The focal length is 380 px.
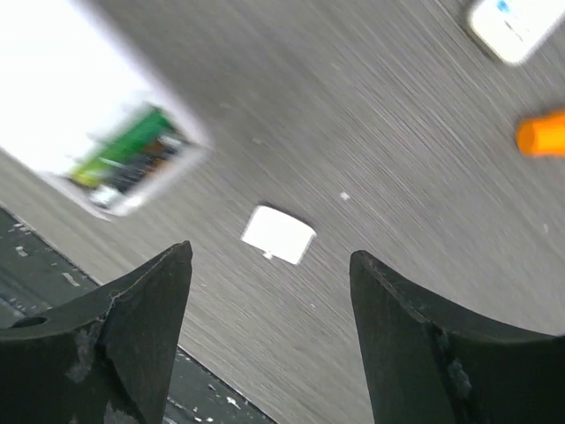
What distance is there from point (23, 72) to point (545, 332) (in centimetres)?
42.3

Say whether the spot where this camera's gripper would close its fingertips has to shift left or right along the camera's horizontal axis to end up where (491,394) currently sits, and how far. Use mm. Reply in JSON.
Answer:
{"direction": "right", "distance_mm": 37}

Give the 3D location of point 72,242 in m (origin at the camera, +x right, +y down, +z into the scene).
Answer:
(-0.166, 0.024, 0.298)

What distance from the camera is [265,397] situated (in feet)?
1.132

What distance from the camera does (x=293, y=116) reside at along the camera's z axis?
28.4 cm

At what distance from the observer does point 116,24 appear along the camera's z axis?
0.260 m

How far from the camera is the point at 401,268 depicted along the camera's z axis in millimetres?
320

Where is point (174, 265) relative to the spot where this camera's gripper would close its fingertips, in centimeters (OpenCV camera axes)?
(-3.1, 0.0, -2.3)

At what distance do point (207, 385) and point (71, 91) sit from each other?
11.51 inches

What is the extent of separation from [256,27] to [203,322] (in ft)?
0.770

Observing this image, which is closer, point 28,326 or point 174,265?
point 28,326

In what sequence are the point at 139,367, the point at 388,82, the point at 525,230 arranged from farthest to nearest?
the point at 525,230
the point at 388,82
the point at 139,367

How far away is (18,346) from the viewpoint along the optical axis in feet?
0.163

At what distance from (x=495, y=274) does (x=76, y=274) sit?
350 mm

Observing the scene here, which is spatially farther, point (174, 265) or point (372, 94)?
point (372, 94)

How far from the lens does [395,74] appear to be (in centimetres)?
28.0

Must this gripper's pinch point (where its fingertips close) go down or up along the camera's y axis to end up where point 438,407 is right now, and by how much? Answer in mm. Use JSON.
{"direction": "down", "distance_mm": 19}

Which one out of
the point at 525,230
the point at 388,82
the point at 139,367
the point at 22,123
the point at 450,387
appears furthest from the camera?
the point at 525,230

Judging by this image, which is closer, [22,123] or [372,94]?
[22,123]

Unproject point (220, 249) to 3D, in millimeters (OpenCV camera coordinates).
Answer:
(-50, 30, 306)

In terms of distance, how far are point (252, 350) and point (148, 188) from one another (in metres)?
0.230

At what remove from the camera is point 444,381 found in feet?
0.222

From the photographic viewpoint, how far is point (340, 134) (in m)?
0.289

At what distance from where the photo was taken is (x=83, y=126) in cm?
12.4

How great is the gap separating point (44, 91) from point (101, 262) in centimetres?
21.7

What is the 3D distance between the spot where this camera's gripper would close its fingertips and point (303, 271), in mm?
171

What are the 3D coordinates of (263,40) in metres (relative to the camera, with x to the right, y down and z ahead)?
(-0.014, -0.121, 0.269)
